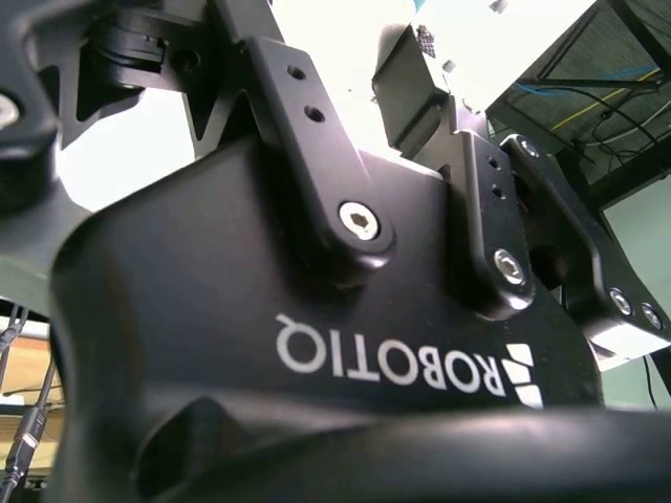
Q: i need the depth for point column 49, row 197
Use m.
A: 0.08 metres
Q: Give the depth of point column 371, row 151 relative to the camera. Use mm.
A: 101 millimetres
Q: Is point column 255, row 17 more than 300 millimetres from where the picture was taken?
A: No
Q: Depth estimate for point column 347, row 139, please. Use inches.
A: 3 inches
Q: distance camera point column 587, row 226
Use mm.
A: 120 millimetres
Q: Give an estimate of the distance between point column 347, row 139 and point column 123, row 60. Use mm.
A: 67 millimetres
